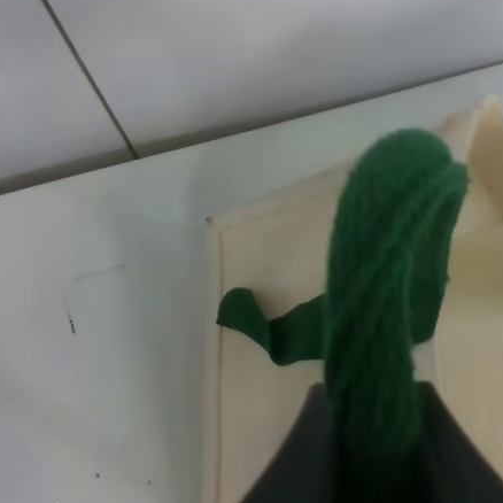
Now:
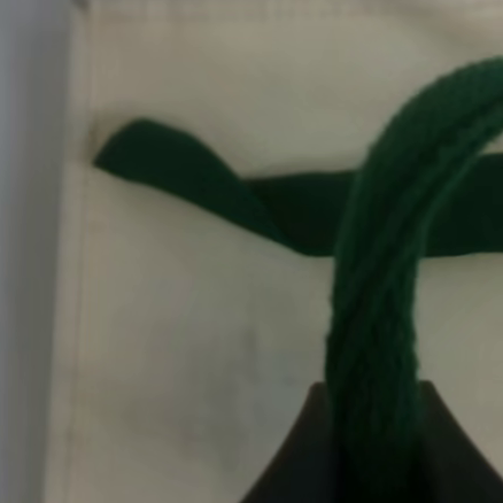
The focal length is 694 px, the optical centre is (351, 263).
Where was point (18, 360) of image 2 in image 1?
[189, 455]
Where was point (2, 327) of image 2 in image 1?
[179, 432]
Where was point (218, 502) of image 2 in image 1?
out of view
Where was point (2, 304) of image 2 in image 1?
[180, 416]
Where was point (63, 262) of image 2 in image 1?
[222, 386]
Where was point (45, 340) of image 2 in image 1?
[207, 441]
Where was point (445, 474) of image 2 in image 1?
on the gripper
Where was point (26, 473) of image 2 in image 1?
out of view
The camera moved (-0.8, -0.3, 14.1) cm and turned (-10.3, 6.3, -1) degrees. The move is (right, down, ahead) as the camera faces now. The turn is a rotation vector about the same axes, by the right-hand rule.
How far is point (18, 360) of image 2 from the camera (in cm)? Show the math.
Match in image 1: (189, 455)
Lens distortion: small
With the camera's turn undone = (189, 455) rotated by (10.3, -6.3, 1) degrees = (110, 326)
Shift in x = 110 - 18 = 92 px
Pixels from centre = 110 - 351 = -241 px
Depth = (focal length * move right - pixels from centre * move ahead) / shift = (694 * (-0.8) - (-241) * 14.1) / 92 = (-555.2 - (-3398.1)) / 92 = 2842.9 / 92 = 30.9 cm
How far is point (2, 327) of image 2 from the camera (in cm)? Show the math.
Match in image 1: (179, 432)
Lens distortion: small
With the camera's turn undone = (179, 432) rotated by (10.3, -6.3, 1) degrees = (99, 304)
Shift in x = 99 - 2 = 97 px
Pixels from centre = 99 - 351 = -252 px
Depth = (focal length * move right - pixels from centre * move ahead) / shift = (694 * (-0.8) - (-252) * 14.1) / 97 = (-555.2 - (-3553.2)) / 97 = 2998 / 97 = 30.9 cm
